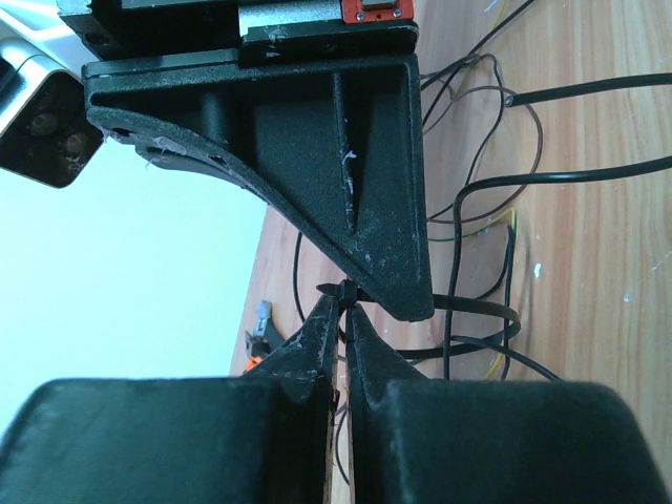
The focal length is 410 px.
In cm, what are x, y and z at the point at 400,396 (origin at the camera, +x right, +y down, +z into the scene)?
(0.5, 1.1, 3.3)

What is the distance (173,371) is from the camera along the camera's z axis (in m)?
0.63

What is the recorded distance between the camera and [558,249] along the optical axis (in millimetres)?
174

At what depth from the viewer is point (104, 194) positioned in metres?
0.64

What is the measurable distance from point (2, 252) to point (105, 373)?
21.9cm

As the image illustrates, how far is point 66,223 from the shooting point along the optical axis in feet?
1.99

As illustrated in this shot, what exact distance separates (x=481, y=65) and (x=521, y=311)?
165 mm

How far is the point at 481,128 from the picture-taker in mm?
243

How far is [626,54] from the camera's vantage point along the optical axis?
169 millimetres

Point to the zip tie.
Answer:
(488, 311)

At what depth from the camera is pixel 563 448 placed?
0.03 m

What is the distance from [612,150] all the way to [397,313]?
11.5 centimetres

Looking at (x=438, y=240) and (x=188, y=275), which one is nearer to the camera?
(x=438, y=240)

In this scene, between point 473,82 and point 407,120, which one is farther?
point 473,82

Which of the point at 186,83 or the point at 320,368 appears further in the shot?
the point at 186,83

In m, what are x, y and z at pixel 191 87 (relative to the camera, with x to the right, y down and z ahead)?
(-0.044, -0.049, 0.119)

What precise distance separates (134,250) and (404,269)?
2.030ft

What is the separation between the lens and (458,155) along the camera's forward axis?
0.841 feet
